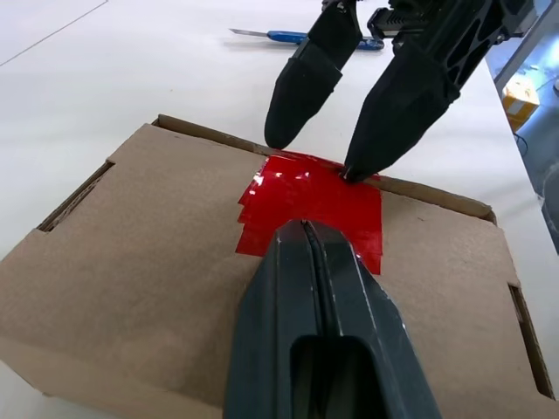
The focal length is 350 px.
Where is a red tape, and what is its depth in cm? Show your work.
Location: (295, 187)
Edge pixels: (240, 198), (381, 220)
Size in pixels = √((381 - 240)² + (220 - 198)²) = 143 px
Physical size ≈ 4.9 cm
Depth = focal length × physical size / size in pixels = 350 × 4.9 / 143 = 12.0 cm
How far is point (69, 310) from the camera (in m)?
0.083
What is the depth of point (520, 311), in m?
0.104
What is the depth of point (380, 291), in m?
0.067
